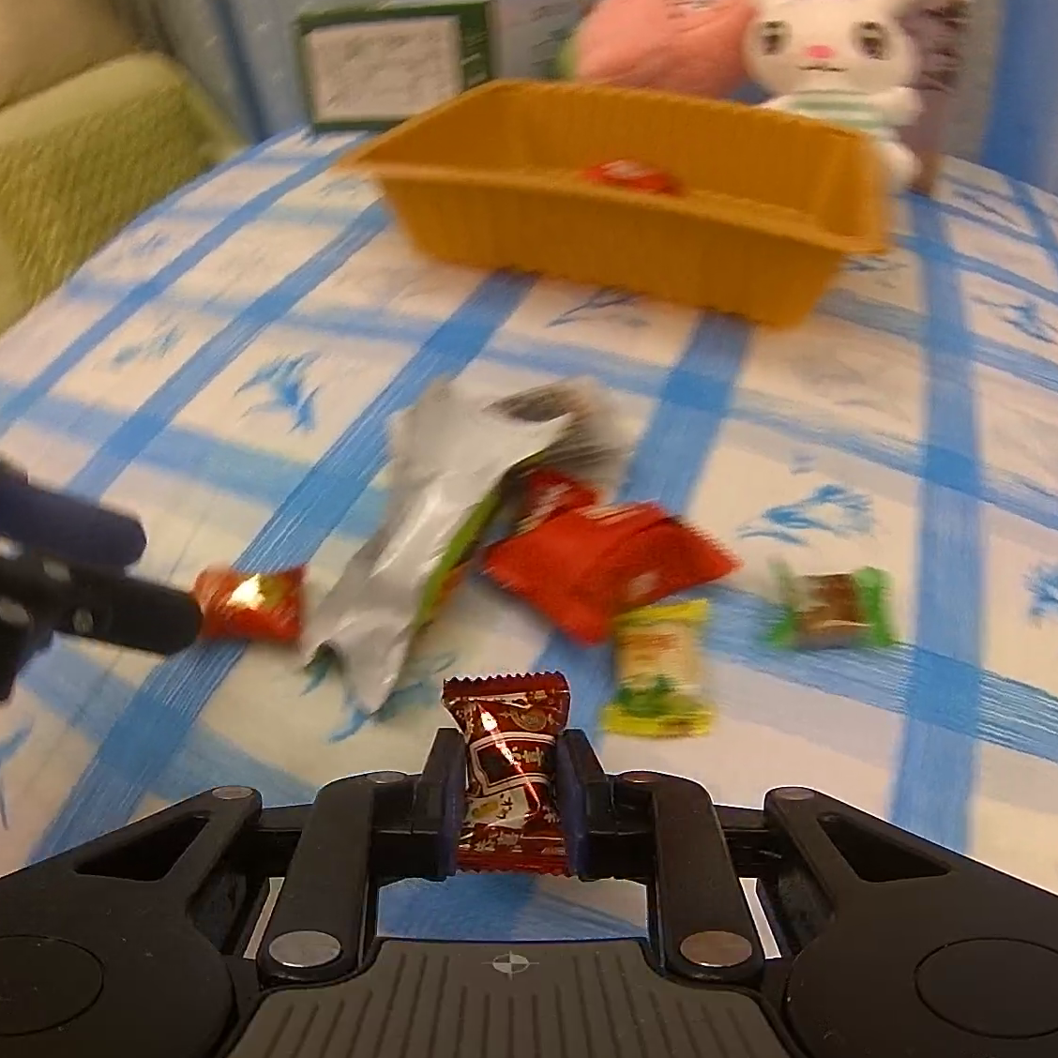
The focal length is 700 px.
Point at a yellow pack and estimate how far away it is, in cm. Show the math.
Pixel: (660, 670)
Edges: (652, 604), (658, 738)
Size in pixels = √((658 − 652)² + (738 − 604)²) = 134 px
True size ≈ 4.0 cm
Distance from the camera = focal length × true size / size in pixels = 700 × 4.0 / 134 = 20.9 cm
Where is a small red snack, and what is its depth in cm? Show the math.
Pixel: (254, 601)
Edges: (248, 574), (248, 642)
Size in pixels = 642 − 574 = 68 px
True size ≈ 2.2 cm
Distance from the camera = focal length × true size / size in pixels = 700 × 2.2 / 68 = 22.6 cm
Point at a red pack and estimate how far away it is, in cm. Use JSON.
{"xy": [595, 558], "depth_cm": 20.1}
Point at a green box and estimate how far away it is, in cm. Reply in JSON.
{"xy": [399, 60], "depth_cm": 47.2}
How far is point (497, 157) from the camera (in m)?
0.42
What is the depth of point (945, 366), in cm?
29.1
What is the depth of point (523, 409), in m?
0.25
